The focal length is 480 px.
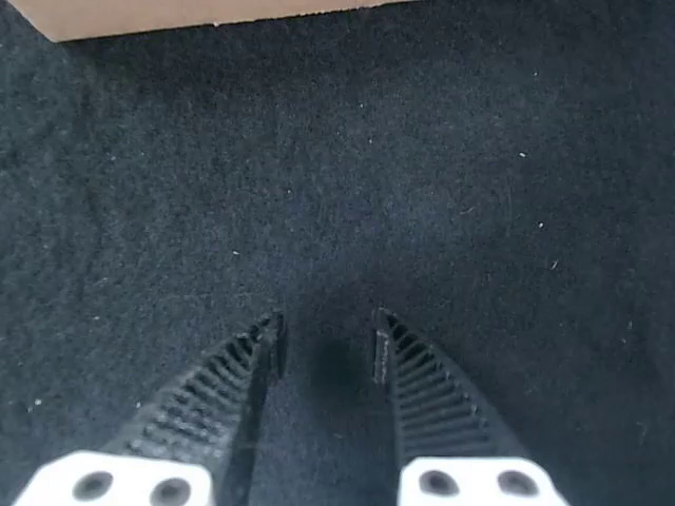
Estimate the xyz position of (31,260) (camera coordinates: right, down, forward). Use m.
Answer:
(-0.095, 0.004, 0.152)

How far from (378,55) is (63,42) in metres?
0.104

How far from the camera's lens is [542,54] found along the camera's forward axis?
15.8 cm

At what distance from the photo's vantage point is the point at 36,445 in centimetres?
14.6

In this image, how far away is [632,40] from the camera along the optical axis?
157mm

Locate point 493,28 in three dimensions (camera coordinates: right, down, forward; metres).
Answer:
(0.053, -0.072, 0.159)

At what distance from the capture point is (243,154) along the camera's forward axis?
15.5cm

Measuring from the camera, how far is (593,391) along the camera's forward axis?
0.149m

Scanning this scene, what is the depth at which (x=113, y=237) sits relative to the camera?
0.153 m

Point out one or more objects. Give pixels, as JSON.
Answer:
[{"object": "cardboard box", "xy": [159, 14]}]

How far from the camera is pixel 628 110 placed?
0.509 ft

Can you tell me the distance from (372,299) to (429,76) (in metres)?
0.076

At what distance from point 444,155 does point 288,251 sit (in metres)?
0.059

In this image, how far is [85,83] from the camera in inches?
6.17
